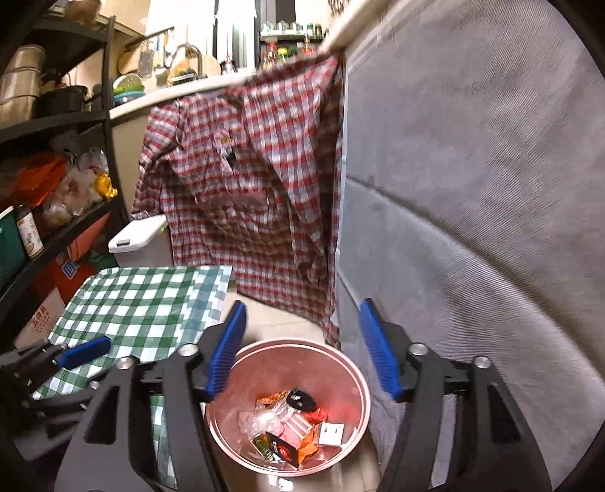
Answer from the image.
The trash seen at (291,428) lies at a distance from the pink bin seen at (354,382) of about 20.6 cm.
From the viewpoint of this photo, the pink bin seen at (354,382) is 32.8 cm away.
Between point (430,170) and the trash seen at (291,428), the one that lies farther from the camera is the trash seen at (291,428).
